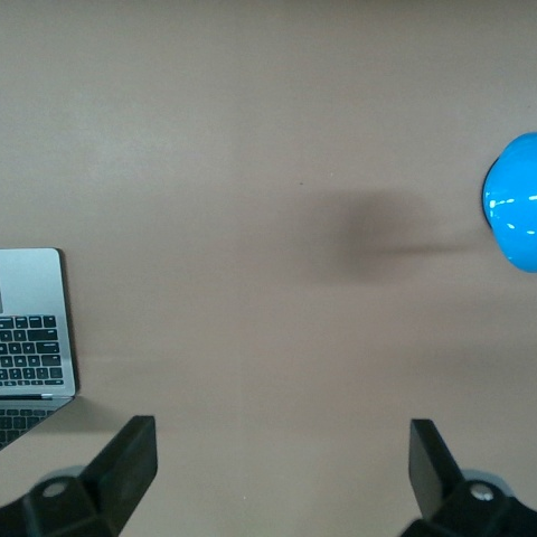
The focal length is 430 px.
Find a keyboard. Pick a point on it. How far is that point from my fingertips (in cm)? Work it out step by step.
Where the fingertips would meet: at (286, 427), depth ≈ 16.4 cm
Keyboard: at (0, 351), depth ≈ 59.7 cm
Forward = object depth − fingertip depth = 59.7 − 16.4 = 43.3 cm
Right of the fingertips ≈ -42.7 cm
Down from the fingertips ≈ 5.4 cm
Straight-line distance = √(forward² + right² + down²) = √(43.3² + (-42.7)² + 5.4²) = 61.1 cm
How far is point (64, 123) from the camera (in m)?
0.56
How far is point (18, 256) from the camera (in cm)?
57.7
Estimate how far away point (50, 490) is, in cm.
10.1
